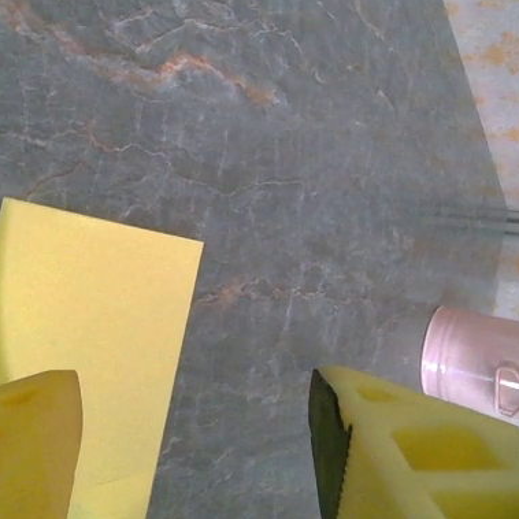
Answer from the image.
The off-center distance of the yellow sheet at (86, 306) from the gripper centerline is 1.6 inches left.
The gripper's remaining advance to be level with the yellow sheet at (86, 306) is 3.5 inches.
